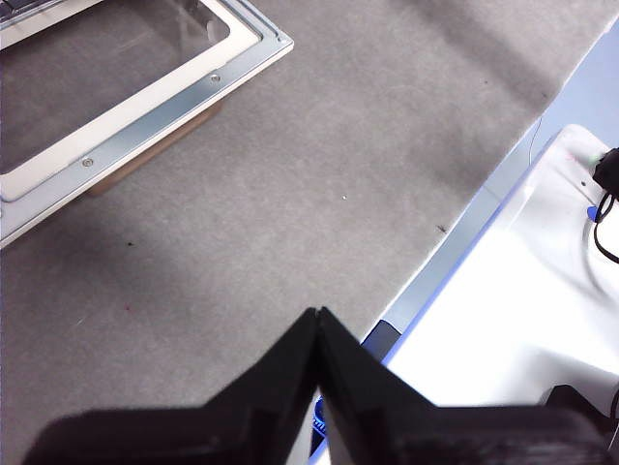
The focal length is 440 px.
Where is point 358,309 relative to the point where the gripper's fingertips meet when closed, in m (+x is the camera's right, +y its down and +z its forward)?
(0.034, 0.035, 0.247)

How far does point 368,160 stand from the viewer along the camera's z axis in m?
0.429

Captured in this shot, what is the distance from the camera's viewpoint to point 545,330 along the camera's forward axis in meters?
0.409

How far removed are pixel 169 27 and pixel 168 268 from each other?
0.242 meters

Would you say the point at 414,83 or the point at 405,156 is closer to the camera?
the point at 405,156

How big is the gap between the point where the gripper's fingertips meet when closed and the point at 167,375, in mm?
231

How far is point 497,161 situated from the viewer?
1.548 feet

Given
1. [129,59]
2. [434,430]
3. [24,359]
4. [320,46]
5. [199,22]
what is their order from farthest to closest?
[320,46], [199,22], [129,59], [24,359], [434,430]

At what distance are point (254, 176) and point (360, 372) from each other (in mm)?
316

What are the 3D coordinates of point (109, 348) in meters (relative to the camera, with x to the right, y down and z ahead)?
(-0.146, 0.081, 0.311)

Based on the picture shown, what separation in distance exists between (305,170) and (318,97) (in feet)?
0.286

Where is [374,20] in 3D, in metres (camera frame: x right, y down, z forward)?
(0.066, -0.241, 0.501)

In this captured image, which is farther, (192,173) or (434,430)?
(192,173)

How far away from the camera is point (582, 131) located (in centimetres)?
52.3

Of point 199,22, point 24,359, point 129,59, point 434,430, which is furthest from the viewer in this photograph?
point 199,22

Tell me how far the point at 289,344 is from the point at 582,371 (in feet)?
1.316

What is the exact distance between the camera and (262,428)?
2.52 inches

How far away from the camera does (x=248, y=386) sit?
8.6 centimetres

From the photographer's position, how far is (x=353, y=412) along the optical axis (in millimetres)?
76

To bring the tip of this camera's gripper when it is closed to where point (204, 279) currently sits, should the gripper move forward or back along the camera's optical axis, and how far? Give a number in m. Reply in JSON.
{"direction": "forward", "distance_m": 0.223}

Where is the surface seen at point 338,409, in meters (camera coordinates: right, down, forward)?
(0.004, 0.037, 0.092)

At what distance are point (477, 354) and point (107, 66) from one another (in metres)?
0.412

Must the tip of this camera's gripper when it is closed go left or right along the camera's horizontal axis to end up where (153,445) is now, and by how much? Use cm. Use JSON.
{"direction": "left", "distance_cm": 2.0}

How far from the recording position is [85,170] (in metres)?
0.306

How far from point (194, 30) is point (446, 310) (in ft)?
1.172

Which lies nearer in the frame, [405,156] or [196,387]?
[196,387]

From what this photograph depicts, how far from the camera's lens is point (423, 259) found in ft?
1.326
